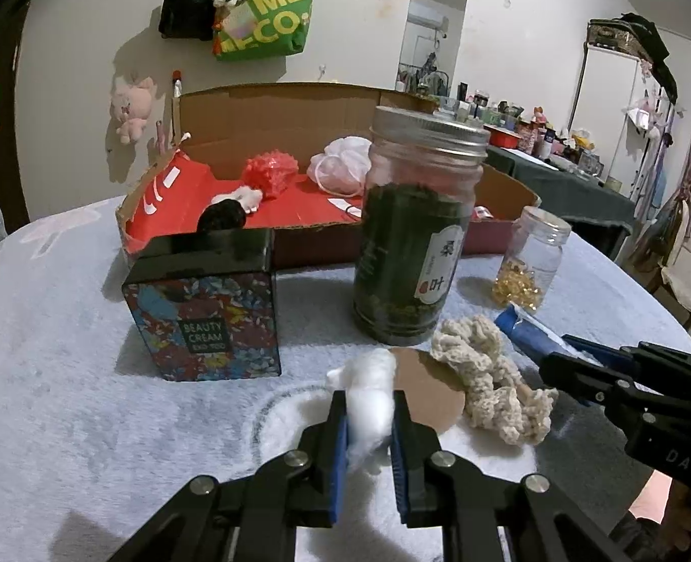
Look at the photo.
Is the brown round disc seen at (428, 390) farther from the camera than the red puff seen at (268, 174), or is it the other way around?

red puff

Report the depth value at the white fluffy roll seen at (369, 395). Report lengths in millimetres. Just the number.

103

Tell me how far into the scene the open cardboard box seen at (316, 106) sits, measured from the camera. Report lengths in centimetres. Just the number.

39

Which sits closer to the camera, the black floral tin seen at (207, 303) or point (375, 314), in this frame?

black floral tin seen at (207, 303)

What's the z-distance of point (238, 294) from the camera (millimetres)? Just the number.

122

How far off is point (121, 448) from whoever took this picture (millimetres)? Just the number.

103

